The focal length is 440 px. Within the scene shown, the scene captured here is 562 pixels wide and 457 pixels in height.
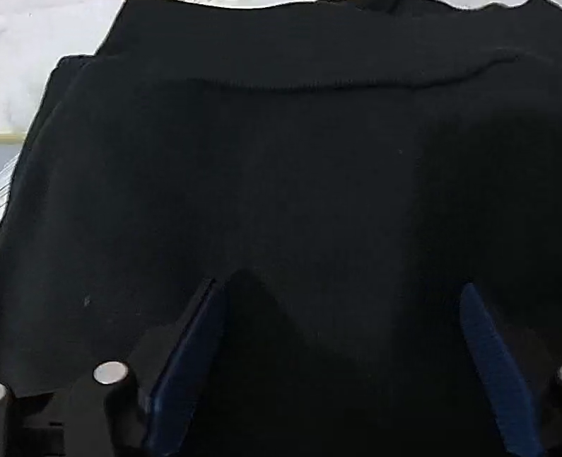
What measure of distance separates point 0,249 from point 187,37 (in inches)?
4.82

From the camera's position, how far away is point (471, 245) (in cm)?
12.6

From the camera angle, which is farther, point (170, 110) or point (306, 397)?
point (170, 110)

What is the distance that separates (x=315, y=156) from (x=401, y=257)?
4.7cm

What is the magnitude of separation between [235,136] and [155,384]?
0.334 feet

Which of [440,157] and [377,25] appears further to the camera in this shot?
[377,25]

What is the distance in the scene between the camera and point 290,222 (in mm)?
138

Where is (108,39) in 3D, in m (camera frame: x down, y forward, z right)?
(-0.088, 0.186, -0.087)

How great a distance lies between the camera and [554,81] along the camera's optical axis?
145 millimetres

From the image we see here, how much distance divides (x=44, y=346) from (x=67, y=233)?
3.9 centimetres

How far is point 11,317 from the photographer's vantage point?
12.7 centimetres

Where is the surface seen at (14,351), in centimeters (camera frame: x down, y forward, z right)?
(4.2, 12.1, -8.9)

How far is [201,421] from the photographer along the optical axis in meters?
0.113

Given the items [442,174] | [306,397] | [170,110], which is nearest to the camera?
[306,397]

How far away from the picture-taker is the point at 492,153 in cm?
13.6

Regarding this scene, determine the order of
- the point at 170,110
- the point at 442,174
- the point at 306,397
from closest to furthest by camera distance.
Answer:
the point at 306,397
the point at 442,174
the point at 170,110

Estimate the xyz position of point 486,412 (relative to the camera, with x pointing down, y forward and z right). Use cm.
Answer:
(5.4, 10.5, 5.5)

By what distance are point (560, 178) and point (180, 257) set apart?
0.426 feet

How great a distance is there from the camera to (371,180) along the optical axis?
0.141 metres

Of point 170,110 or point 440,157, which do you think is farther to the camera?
point 170,110

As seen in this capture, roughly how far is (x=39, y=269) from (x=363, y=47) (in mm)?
154

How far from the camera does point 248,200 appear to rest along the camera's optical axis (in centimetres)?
14.4

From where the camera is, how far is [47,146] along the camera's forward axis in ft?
0.508
